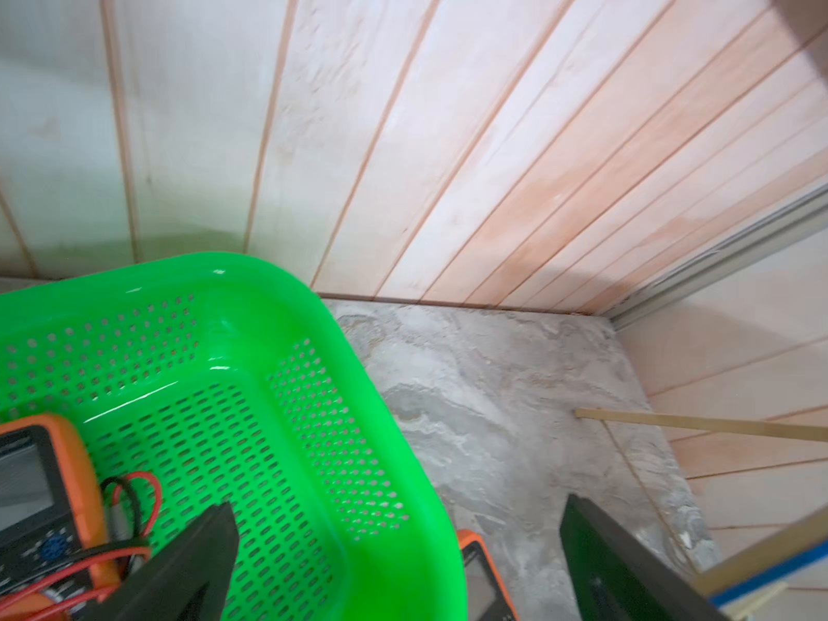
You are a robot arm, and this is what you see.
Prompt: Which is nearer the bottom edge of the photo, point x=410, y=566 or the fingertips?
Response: Point x=410, y=566.

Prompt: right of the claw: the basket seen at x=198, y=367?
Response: No.

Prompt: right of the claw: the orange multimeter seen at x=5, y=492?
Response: No.

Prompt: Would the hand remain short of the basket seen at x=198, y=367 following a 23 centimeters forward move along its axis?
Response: No.

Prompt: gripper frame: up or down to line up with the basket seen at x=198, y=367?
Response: Down.

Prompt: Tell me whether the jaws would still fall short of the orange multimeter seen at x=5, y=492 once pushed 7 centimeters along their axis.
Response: No.

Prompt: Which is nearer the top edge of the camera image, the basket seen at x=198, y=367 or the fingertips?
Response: The basket seen at x=198, y=367.

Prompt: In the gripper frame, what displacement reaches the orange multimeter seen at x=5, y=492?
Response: Left by 18.8 centimeters, down by 5.7 centimeters and forward by 5.0 centimeters.

